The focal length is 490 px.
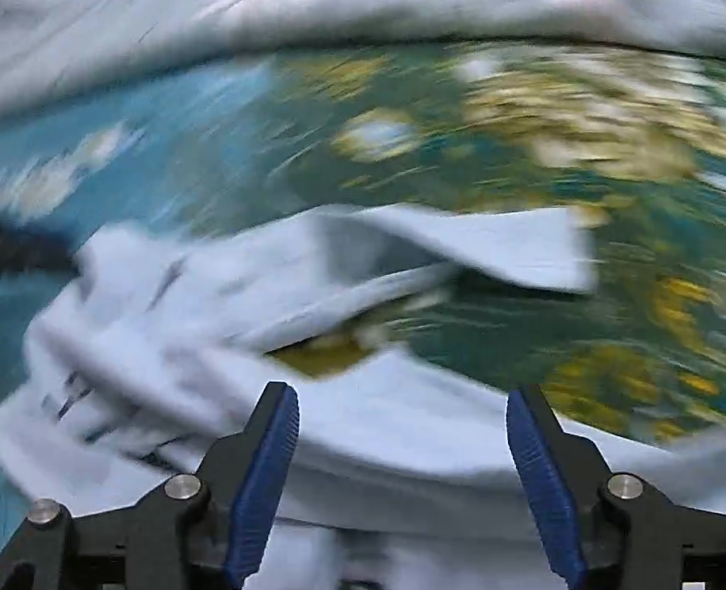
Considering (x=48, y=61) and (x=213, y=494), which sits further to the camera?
(x=48, y=61)

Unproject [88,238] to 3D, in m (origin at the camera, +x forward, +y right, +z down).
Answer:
(0.386, -0.249, -0.047)

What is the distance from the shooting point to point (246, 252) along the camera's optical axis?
329mm

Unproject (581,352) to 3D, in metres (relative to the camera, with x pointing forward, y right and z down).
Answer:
(0.262, 0.127, 0.035)

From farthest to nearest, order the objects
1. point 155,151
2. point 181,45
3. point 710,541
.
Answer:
point 181,45 → point 155,151 → point 710,541

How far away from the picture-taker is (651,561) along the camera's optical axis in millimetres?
58

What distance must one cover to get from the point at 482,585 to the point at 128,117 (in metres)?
0.606

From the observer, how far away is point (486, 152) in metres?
0.398

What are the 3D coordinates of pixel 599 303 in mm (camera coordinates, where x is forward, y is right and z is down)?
(282, 149, 7)

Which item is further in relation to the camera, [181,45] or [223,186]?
[181,45]

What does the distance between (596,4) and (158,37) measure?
0.613 metres

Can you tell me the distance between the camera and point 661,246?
1.010 ft

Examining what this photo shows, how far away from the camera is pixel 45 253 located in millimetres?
253

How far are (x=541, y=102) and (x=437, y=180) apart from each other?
181 millimetres

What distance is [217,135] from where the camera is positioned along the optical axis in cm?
46.9

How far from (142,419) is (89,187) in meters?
0.304

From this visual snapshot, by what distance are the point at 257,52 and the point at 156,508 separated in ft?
2.116

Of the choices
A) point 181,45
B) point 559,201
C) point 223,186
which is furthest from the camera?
point 181,45

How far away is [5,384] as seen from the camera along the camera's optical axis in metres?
0.285

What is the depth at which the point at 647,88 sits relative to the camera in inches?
18.51

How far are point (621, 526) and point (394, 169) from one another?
0.356 meters

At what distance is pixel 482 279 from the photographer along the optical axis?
30.5 centimetres
